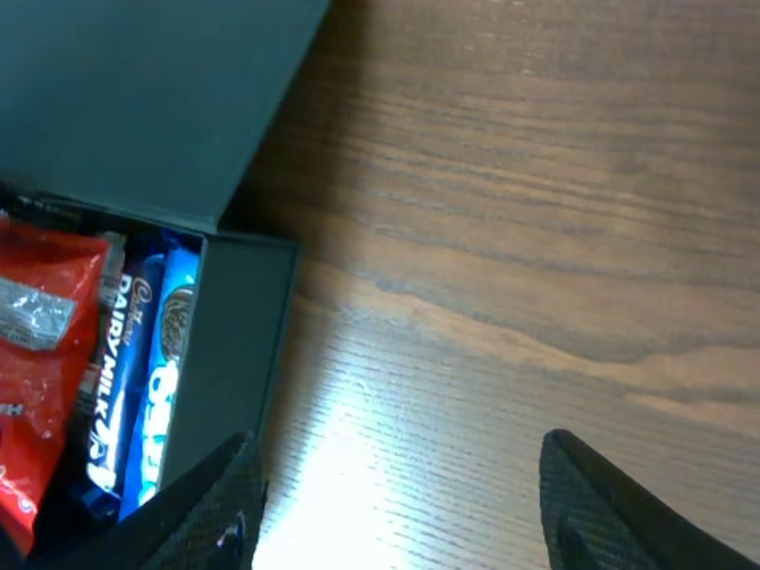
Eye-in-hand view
Should the hand be moved left or right to match up with the lid at column 98, row 102?
left
Left or right of the claw is the blue packet at column 136, row 301?
left
How far forward along the approach axis does the blue packet at column 136, row 301 sit relative to the gripper's fingertips in centimetres?
14.5
please estimate depth for the lid at column 98, row 102
Give it in centimetres.
21.5
